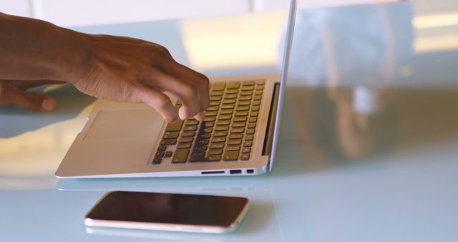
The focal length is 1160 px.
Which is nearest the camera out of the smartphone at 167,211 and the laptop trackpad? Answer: The smartphone
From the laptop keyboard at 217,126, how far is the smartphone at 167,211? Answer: 0.177 meters
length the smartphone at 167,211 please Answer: 0.133 meters
